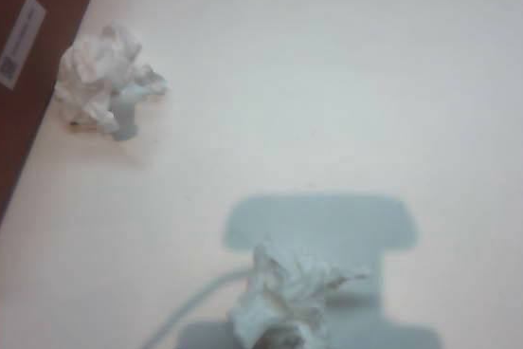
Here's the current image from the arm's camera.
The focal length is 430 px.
> narrower than 3 cm, the white label at column 19, row 43?
Yes.
> How long is the white label at column 19, row 43, as best you can tell (cm)?
Probably 4.1 cm.
> Find the distance between the paper box at column 28, row 87 and the camera. [cm]
20.4 cm or so.
> What depth does the camera see the white label at column 19, row 43 at (cm)?
The white label at column 19, row 43 sits about 19.2 cm away.
